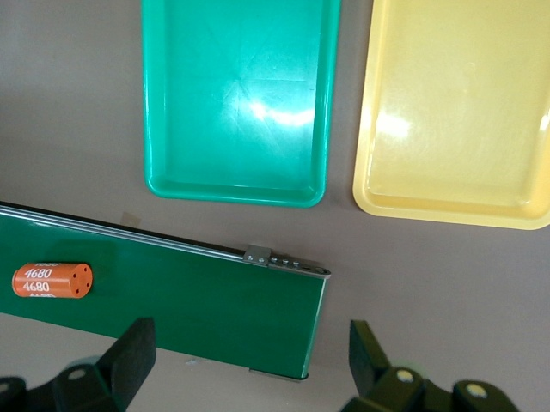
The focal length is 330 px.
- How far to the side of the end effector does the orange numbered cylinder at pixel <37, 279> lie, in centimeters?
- Left: 29.9 cm
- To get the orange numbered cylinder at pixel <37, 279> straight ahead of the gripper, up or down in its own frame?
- Down
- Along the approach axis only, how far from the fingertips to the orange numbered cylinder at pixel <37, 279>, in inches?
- 10.3 in
